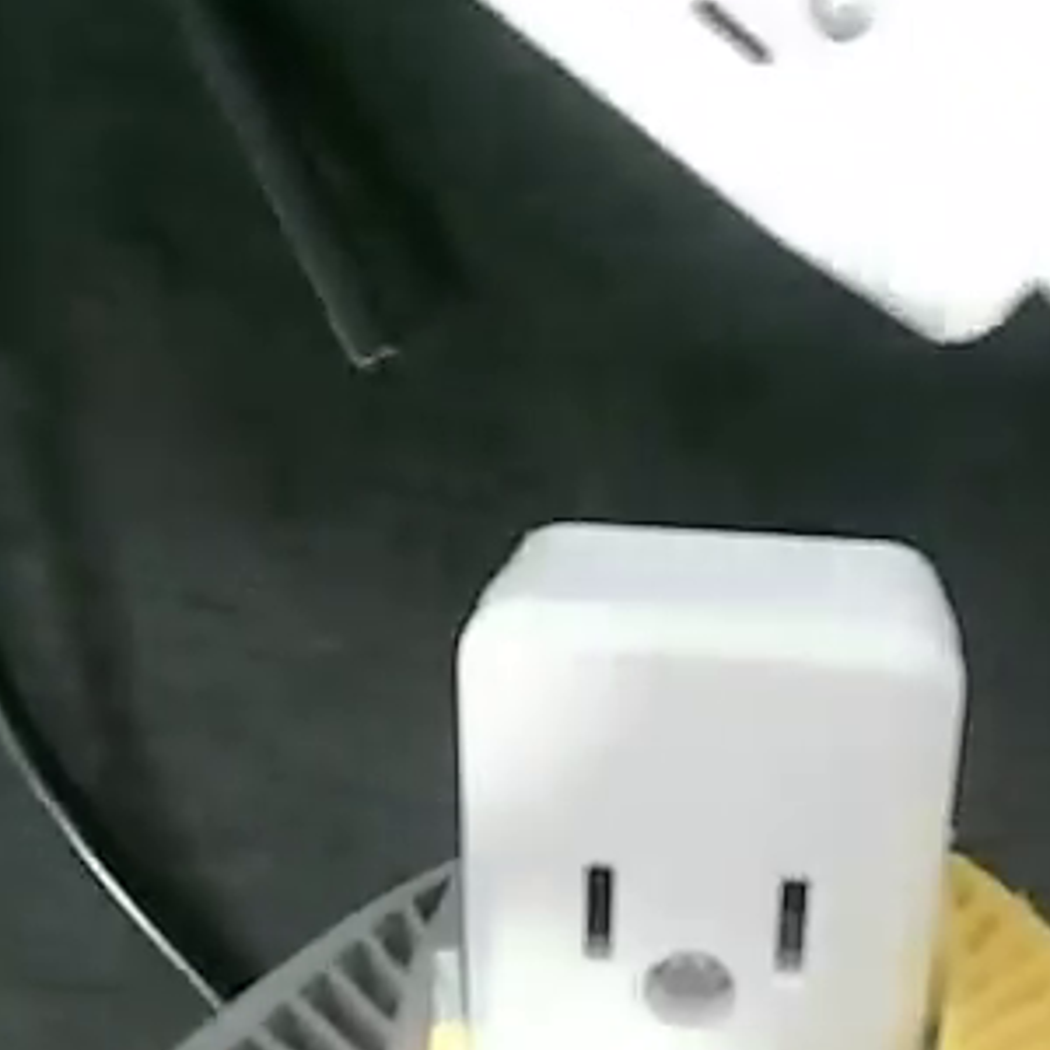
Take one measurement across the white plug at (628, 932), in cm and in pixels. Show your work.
Physical size: about 3.4 cm
Edges: (467, 932), (929, 932)
Size in the image = 929 - 467 = 462 px
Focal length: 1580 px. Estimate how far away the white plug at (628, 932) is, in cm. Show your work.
Depth = focal length * physical size / size in the image = 1580 * 3.4 / 462 = 11.6 cm
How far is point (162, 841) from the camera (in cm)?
19.6
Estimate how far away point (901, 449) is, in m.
0.162
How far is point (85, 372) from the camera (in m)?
0.175
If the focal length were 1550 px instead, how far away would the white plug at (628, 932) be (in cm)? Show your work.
Depth = focal length * physical size / size in the image = 1550 * 3.4 / 462 = 11.4 cm
